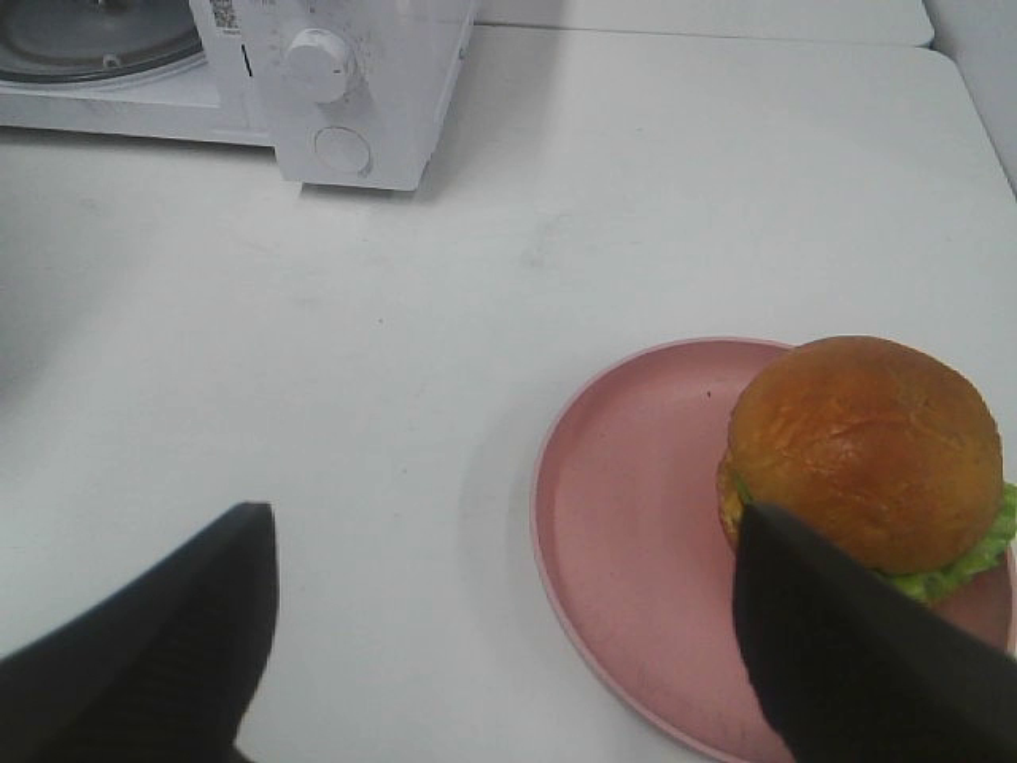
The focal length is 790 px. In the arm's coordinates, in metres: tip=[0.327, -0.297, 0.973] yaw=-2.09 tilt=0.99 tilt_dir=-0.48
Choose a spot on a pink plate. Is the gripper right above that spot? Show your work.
Pink plate: at (636, 509)
Spot straight below the gripper: below the image
Error right in the image ≈ 0.052 m
Error up in the image ≈ 0.117 m
Image right, in the arm's axes = (cos(yaw), sin(yaw)) = (cos(-2.09), sin(-2.09)) = (-0.496, -0.868)
Image up, in the arm's axes = (-sin(yaw), cos(yaw)) = (0.868, -0.496)
Move = error right × image right + error up × image up = 0.052 × (-0.496, -0.868) + 0.117 × (0.868, -0.496) = (0.076, -0.103) m
New position = tip + move = (0.327, -0.297) + (0.076, -0.103) = (0.403, -0.400) m
Length of the move = √(0.076² + (-0.103)²) = 0.128 m
Lined up (within 0.02 m)? 0.128 ≥ 0.02, so no
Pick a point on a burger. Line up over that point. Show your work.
Burger: at (866, 453)
Spot straight below the gripper: below the image
Error right in the image ≈ 0.126 m
Error up in the image ≈ 0.095 m
Image right, in the arm's axes = (cos(yaw), sin(yaw)) = (cos(-2.09), sin(-2.09)) = (-0.496, -0.868)
Image up, in the arm's axes = (-sin(yaw), cos(yaw)) = (0.868, -0.496)
Move = error right × image right + error up × image up = 0.126 × (-0.496, -0.868) + 0.095 × (0.868, -0.496) = (0.020, -0.156) m
New position = tip + move = (0.327, -0.297) + (0.020, -0.156) = (0.347, -0.453) m
Length of the move = √(0.020² + (-0.156)²) = 0.157 m
Lined up before moving (within 0.02 m)? 0.157 ≥ 0.02, so no
